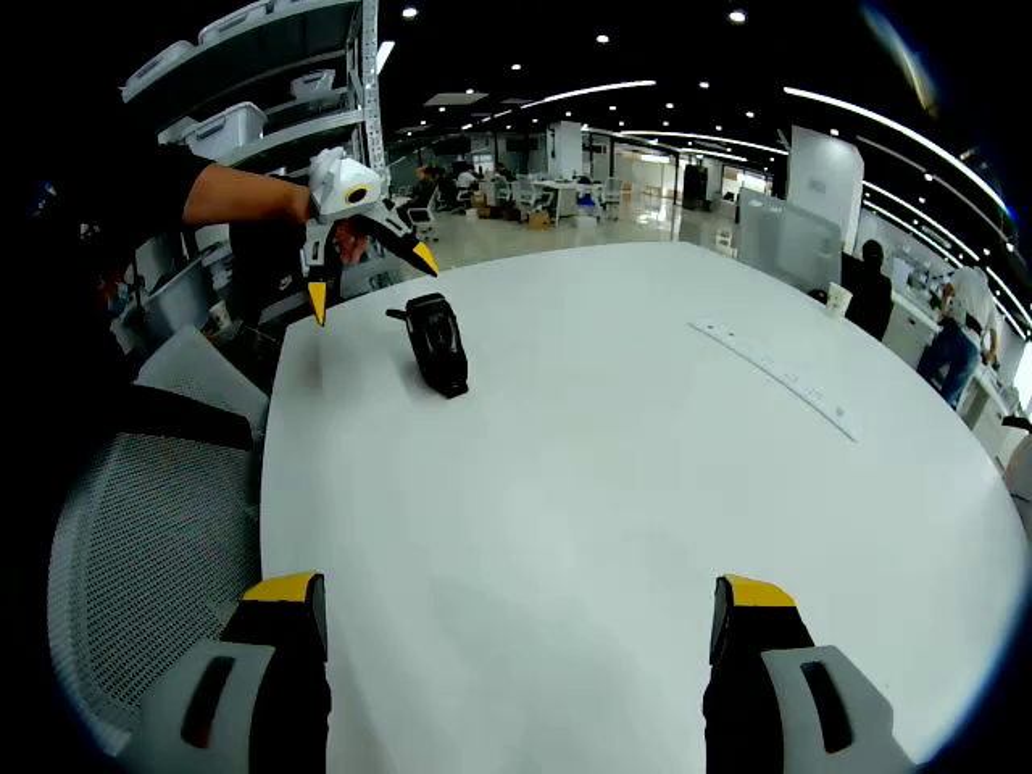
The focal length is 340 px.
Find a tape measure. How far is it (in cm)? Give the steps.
Position in the image: (437, 342)
Edges: (415, 357), (459, 332)
Size in the image = √((459 - 415)² + (357 - 332)²) = 51 px
Actual size ≈ 5.3 cm
Distance from the camera = focal length · actual size / size in the image = 340 · 5.3 / 51 = 35.3 cm
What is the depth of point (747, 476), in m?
0.245
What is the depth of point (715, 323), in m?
0.447
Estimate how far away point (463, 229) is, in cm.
419.1
